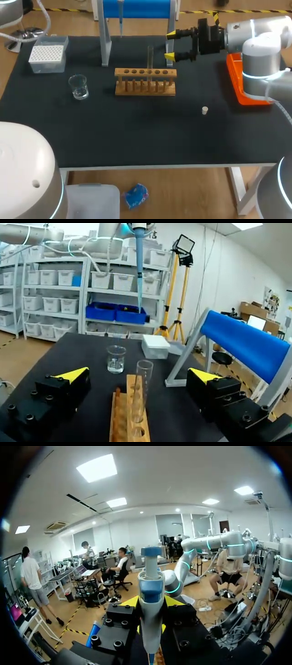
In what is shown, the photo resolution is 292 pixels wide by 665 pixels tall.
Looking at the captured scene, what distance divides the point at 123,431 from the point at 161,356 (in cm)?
40.1

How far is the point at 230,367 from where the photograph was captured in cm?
211.3

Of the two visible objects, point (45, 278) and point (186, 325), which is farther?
point (186, 325)

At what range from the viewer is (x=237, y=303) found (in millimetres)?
2702

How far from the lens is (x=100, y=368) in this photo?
46.6 cm

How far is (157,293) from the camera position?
2.194 m

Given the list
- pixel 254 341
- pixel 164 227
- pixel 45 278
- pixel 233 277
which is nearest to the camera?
pixel 254 341

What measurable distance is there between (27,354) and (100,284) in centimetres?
151.3

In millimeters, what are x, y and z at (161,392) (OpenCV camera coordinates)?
(50, 190, 397)

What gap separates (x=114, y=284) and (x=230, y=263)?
260.1 centimetres

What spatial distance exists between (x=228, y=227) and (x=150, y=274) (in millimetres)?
2099

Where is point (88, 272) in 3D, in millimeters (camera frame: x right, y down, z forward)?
(-771, -805, 1611)

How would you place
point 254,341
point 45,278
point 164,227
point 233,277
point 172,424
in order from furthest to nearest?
point 233,277, point 164,227, point 45,278, point 172,424, point 254,341

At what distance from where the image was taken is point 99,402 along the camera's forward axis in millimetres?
320

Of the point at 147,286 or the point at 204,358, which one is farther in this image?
the point at 204,358

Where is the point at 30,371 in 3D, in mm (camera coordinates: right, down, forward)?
(-388, 142, 329)

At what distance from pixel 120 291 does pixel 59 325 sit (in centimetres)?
111.5

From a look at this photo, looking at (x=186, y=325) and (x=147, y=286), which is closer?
(x=147, y=286)

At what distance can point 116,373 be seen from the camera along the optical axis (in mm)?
459

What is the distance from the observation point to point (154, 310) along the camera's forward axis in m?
2.454

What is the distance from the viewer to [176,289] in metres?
2.365

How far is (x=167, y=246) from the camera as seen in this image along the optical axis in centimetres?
210.8

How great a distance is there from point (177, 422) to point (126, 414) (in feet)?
0.434
